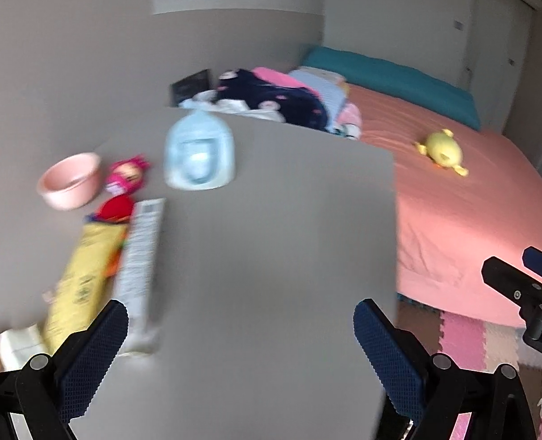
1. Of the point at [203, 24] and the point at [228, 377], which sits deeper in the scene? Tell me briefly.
The point at [203, 24] is the farther one.
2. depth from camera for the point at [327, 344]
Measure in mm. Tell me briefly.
206 millimetres.
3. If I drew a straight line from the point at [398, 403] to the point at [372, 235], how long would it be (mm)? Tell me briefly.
It comes to 248 millimetres.
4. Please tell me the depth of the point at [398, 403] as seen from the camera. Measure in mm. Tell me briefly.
About 65 millimetres from the camera.
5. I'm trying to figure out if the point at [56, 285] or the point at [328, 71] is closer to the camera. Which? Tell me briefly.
Going with the point at [56, 285].
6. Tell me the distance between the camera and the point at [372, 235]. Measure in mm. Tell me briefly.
It's 298 millimetres away.
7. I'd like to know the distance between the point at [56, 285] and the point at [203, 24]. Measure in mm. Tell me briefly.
Around 676 millimetres.
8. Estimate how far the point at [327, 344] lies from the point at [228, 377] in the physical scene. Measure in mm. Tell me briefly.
Roughly 83 millimetres in a straight line.
